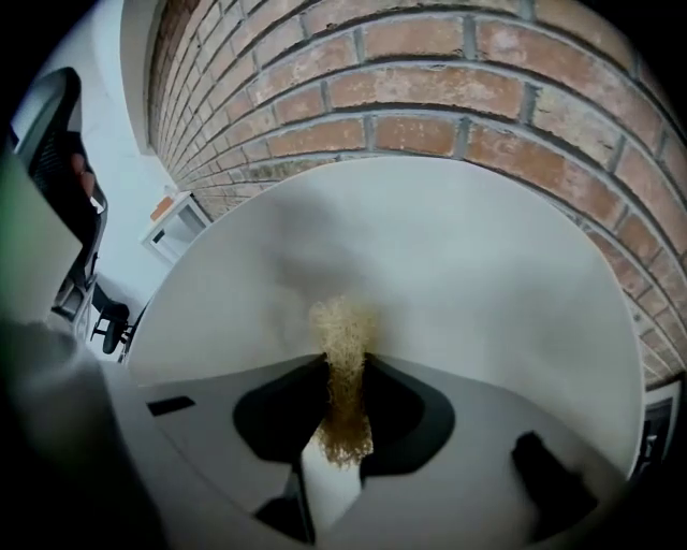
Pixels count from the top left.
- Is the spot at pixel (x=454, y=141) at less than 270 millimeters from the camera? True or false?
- True
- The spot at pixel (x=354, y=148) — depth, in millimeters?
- 204 millimeters
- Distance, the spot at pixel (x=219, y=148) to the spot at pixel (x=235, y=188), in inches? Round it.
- 7 inches
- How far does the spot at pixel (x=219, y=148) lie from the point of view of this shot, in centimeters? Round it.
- 37 centimeters
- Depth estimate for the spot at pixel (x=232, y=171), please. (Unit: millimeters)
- 433 millimeters
